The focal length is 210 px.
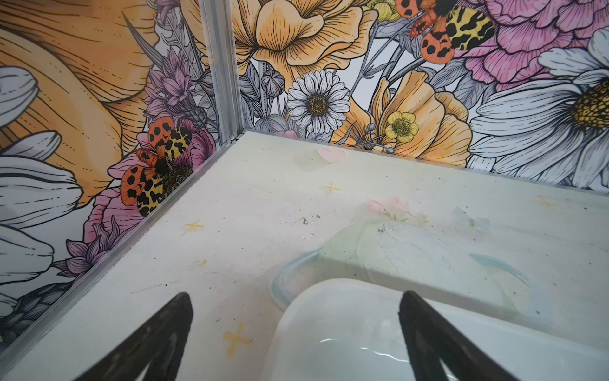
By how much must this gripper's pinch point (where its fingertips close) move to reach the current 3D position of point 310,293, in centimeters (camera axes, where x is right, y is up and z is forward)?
(1.0, -1.9, 5.1)

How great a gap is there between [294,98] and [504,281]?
41.1 cm

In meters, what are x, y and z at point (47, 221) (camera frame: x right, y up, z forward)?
(-0.253, -0.036, 0.217)

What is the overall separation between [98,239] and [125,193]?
0.06 metres

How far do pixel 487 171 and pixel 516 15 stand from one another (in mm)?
240

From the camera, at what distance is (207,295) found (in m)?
0.20

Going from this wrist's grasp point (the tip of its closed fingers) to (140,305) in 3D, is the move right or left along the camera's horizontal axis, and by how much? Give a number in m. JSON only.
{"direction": "left", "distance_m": 0.142}

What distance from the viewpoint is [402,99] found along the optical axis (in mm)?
389

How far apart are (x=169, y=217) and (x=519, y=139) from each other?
57.1 centimetres

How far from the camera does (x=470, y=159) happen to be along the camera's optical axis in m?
0.41

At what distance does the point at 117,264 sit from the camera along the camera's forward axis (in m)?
0.22

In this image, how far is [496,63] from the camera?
1.072 feet

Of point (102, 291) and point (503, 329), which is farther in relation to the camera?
point (102, 291)

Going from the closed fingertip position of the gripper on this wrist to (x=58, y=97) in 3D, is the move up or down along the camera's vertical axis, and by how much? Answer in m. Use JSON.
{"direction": "up", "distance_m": 0.129}

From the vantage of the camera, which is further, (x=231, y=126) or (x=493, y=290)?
(x=231, y=126)

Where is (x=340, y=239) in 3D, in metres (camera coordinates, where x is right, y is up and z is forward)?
(0.053, -0.064, 0.260)

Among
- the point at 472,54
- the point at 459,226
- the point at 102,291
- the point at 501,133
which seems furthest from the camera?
the point at 501,133

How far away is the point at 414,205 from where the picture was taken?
311 mm

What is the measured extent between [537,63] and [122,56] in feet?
1.86

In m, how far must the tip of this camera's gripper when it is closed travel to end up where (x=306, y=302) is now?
0.05

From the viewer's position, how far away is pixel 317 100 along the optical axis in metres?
0.43

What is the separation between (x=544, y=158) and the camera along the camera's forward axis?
0.38 metres

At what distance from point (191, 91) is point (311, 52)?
0.22m

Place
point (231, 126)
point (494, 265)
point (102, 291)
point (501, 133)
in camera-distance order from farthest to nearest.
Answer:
point (231, 126) > point (501, 133) > point (494, 265) > point (102, 291)

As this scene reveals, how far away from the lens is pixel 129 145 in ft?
0.94

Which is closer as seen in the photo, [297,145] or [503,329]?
[503,329]

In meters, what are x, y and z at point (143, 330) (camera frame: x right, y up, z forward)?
(-0.051, -0.046, 0.072)
